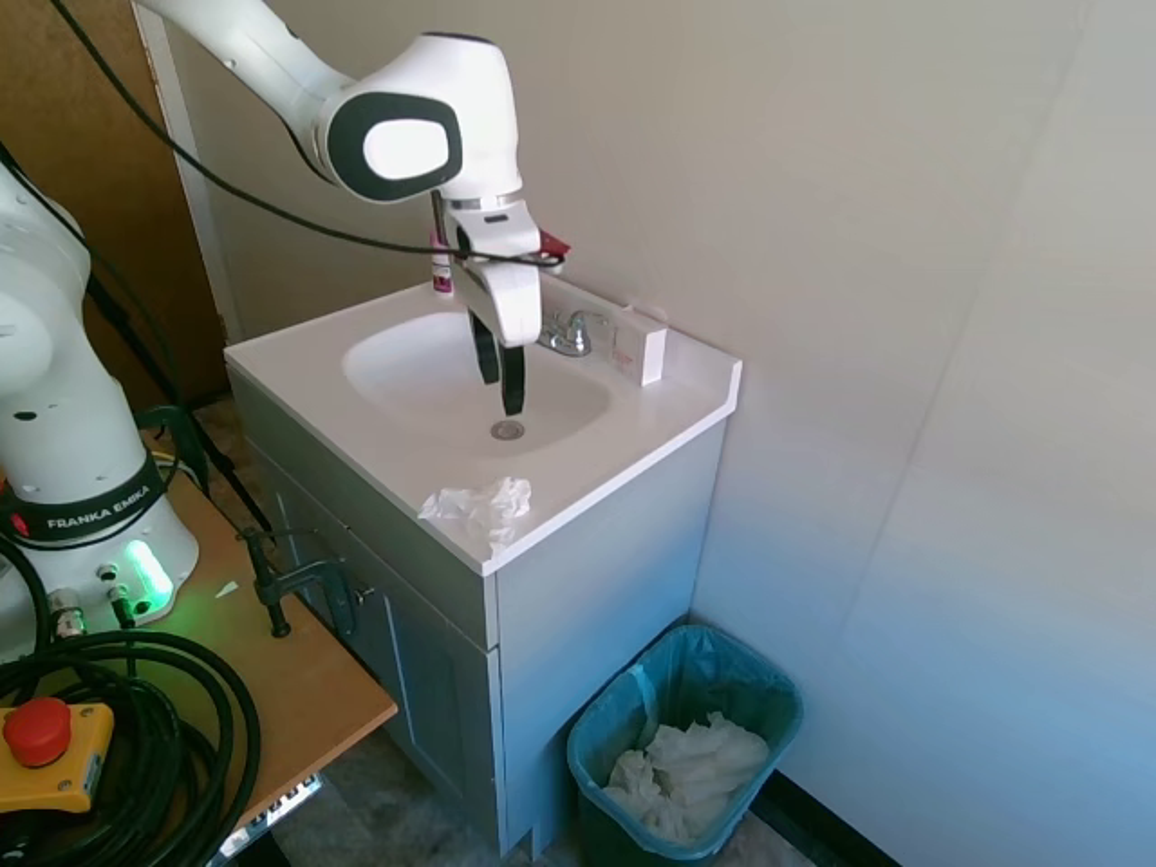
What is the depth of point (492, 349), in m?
0.802
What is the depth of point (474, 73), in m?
0.597
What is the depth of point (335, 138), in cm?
56.7
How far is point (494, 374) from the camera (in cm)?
81.6
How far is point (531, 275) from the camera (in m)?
0.639
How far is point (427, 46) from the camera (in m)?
0.588
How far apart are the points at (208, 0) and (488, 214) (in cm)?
26.4
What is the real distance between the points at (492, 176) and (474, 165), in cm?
1.9
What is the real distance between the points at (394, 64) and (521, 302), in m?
0.219
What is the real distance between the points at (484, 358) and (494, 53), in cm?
31.2
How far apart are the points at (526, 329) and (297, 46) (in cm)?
31.5
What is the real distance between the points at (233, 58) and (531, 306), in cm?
31.9
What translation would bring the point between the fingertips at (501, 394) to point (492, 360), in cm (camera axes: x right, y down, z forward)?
-1.3, -4.0, 2.2
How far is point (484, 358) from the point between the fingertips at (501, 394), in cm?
5.0
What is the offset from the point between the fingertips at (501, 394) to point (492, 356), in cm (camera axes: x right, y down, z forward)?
-1.2, -4.4, 2.0
